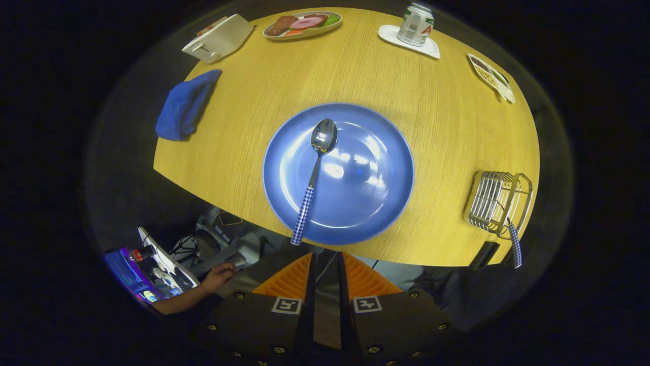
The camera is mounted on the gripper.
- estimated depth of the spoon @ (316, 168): 9.2 inches
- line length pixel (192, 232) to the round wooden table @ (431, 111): 59.5 inches
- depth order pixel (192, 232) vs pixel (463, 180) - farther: Pixel (192, 232)
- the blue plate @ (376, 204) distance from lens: 9.0 inches
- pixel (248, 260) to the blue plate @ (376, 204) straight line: 53.5 inches
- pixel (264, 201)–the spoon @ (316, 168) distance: 4.3 inches
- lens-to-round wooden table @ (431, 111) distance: 8.2 inches
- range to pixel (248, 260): 45.9 inches
